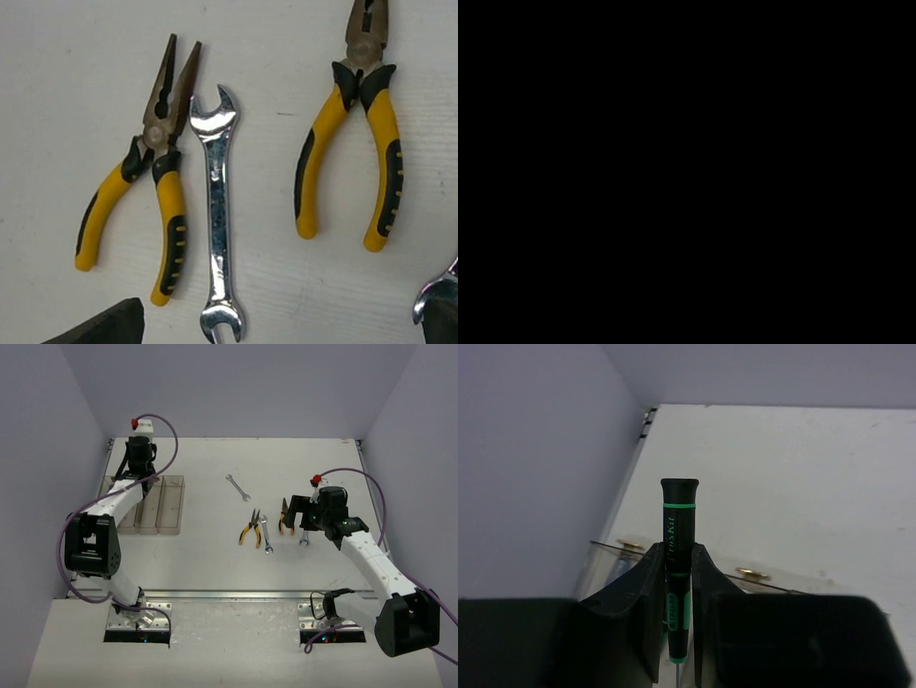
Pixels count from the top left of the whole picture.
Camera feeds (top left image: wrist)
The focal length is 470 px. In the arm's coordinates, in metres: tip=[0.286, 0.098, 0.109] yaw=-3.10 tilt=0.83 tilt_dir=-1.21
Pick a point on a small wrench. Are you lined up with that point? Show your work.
Small wrench: at (215, 230)
Where the gripper would land if lowered straight down: (352, 266)
Gap right in the image ≈ -0.082 m
Gap up in the image ≈ 0.020 m
Image right, in the arm's axes = (cos(yaw), sin(yaw)) = (cos(-3.10), sin(-3.10)) = (-0.999, -0.042)
Image up, in the arm's axes = (-sin(yaw), cos(yaw)) = (0.042, -0.999)
Move = gap right × image right + gap up × image up = -0.082 × (-0.999, -0.042) + 0.020 × (0.042, -0.999) = (0.083, -0.017) m
New position = tip + move = (0.286, 0.098) + (0.083, -0.017) = (0.369, 0.081) m
Length of the move = √(0.083² + (-0.017)²) = 0.085 m
Lined up (within 0.02 m)? 0.085 ≥ 0.02, so no
